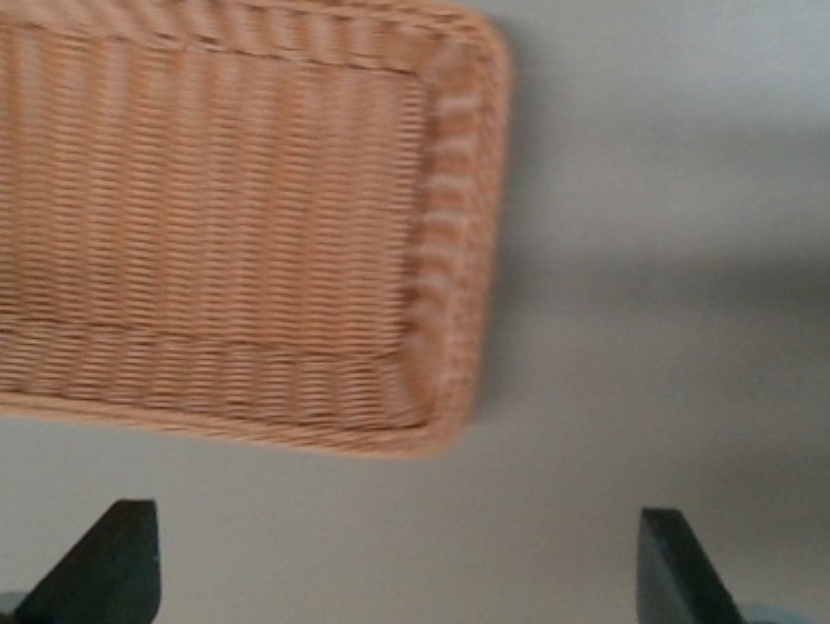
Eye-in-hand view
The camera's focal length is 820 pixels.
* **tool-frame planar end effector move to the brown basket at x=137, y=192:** 6.8 inches left; 2.5 inches up
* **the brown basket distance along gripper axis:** 12.5 inches
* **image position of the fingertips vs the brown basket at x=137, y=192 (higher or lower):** lower
